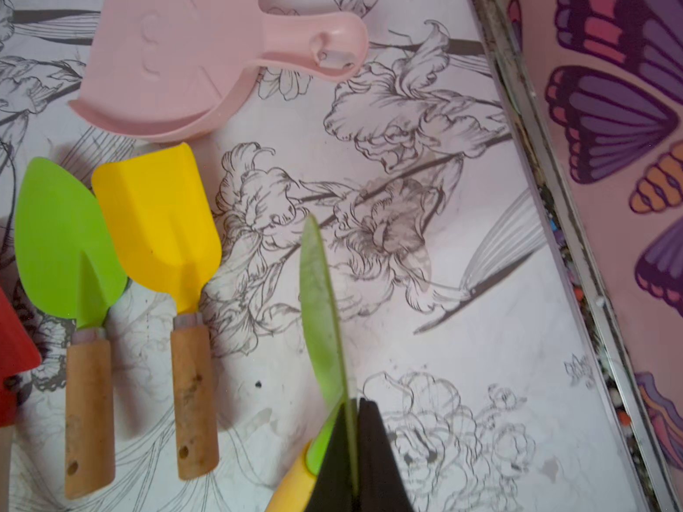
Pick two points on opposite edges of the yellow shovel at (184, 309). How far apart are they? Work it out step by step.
True size ~ 15.7 cm
Edge pixels: (139, 157), (215, 410)
Apparent size = sqrt((215 - 139)**2 + (410 - 157)**2) = 264 px
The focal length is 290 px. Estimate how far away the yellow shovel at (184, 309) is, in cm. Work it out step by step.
Depth = focal length * true size / apparent size = 290 * 15.7 / 264 = 17.2 cm
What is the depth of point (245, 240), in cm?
20.5
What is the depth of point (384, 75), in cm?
21.0
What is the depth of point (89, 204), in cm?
19.7
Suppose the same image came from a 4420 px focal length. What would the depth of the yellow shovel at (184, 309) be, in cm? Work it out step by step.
Depth = focal length * true size / apparent size = 4420 * 15.7 / 264 = 262.9 cm
